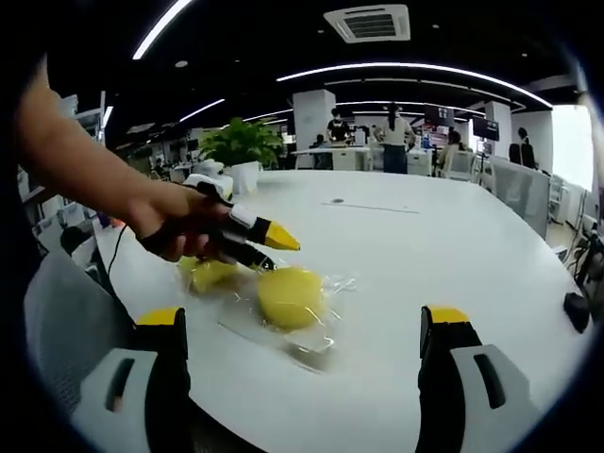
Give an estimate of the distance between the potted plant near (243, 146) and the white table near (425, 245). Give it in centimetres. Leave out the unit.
71.3
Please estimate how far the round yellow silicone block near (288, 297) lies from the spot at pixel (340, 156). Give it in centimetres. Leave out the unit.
323.6
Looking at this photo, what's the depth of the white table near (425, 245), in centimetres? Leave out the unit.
34.0
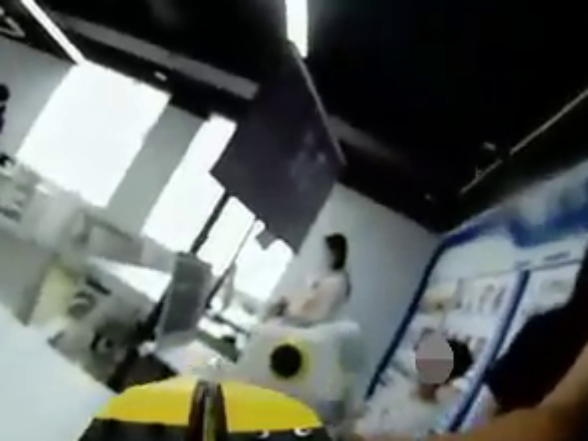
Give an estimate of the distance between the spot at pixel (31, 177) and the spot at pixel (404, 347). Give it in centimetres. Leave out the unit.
419.6
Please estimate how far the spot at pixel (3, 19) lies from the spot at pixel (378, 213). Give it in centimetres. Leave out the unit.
588.6
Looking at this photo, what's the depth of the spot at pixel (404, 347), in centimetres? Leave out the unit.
385.3
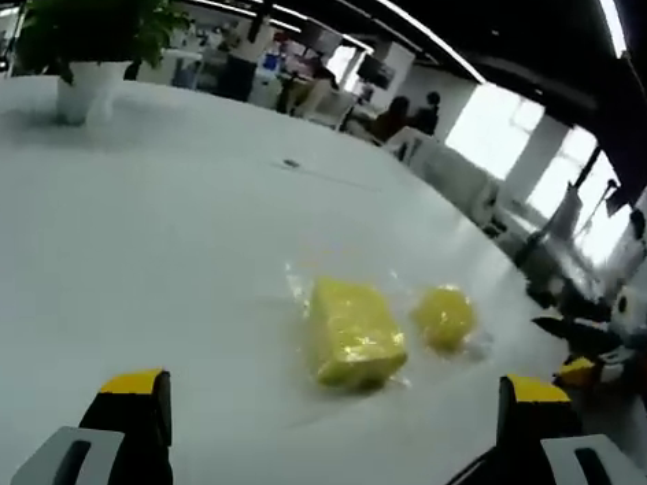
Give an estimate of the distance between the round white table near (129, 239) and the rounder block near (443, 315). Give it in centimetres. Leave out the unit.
34.7
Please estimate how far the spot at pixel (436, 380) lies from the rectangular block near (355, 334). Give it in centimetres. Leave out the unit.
12.6
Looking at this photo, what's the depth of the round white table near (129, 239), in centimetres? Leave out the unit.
24.3
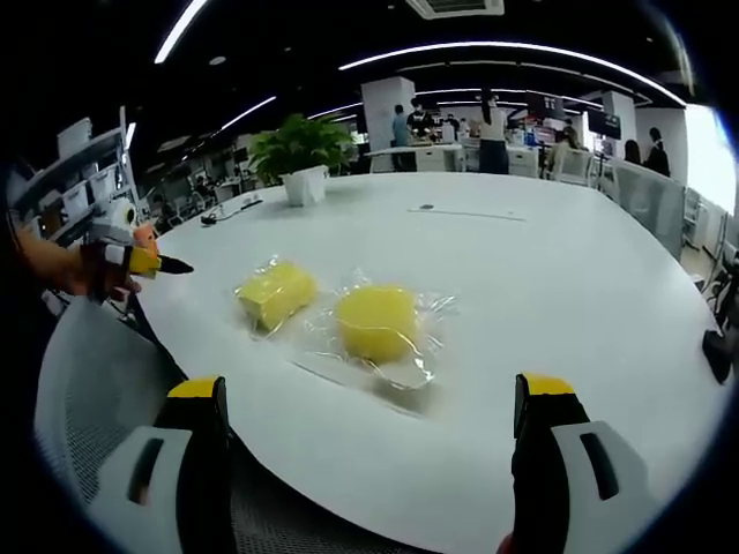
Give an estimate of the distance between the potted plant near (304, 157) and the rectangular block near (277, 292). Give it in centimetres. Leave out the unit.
59.4
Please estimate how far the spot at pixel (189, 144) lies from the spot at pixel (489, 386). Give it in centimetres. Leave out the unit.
699.2
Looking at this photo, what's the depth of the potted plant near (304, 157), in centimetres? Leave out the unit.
71.4
